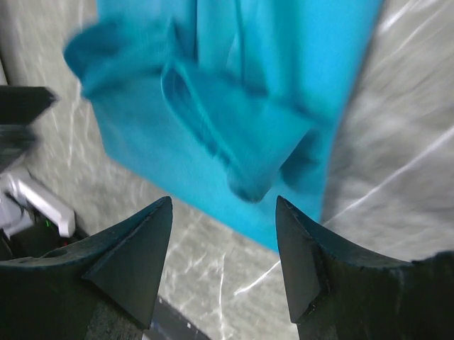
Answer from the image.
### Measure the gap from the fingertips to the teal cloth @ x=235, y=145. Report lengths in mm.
about 32 millimeters

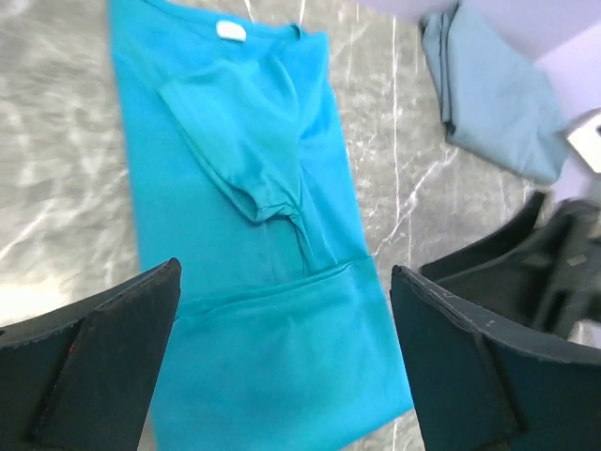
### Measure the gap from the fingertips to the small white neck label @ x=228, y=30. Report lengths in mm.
about 310 millimeters

